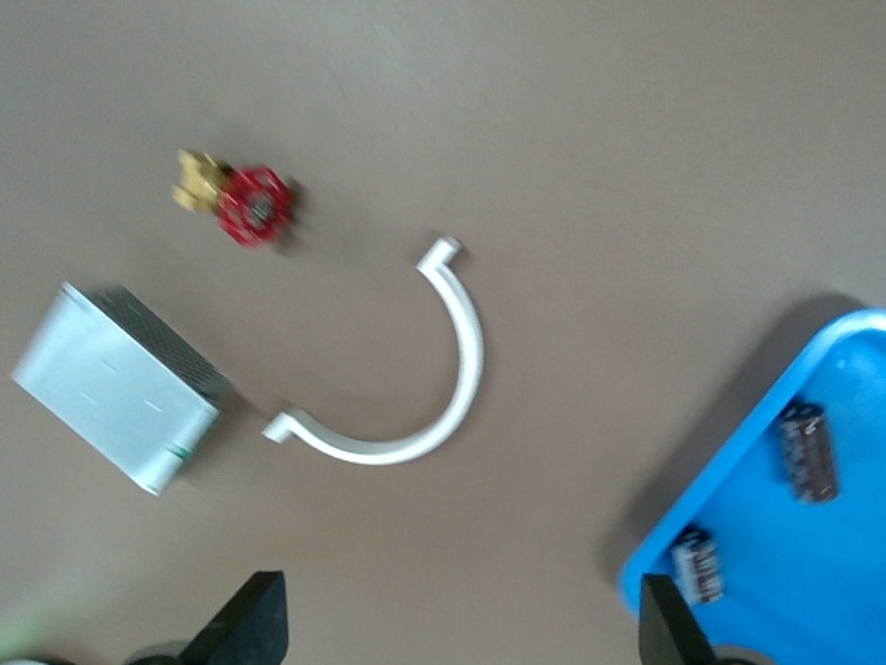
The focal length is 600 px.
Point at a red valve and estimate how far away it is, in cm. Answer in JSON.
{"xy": [247, 205], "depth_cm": 37.7}
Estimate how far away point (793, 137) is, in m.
0.356
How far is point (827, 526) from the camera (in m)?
0.420
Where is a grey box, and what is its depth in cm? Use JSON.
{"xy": [116, 388], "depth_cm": 42.9}
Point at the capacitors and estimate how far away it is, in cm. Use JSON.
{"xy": [699, 563], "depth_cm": 41.2}
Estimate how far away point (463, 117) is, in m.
0.379
